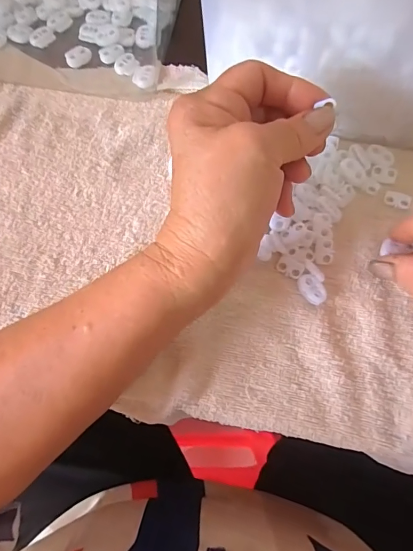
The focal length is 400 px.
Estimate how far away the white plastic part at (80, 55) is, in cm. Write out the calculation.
Edge pixels: (64, 57), (91, 57)
True span ≈ 2.4 cm
Span in the image = 91 − 64 = 27 px
Depth = focal length × true span / span in the image = 400 × 2.4 / 27 = 35.6 cm
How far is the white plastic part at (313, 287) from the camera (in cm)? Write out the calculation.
Edge pixels: (300, 276), (323, 302)
True span ≈ 2.4 cm
Span in the image = √((323 − 300)² + (302 − 276)²) = 35 px
Depth = focal length × true span / span in the image = 400 × 2.4 / 35 = 27.4 cm
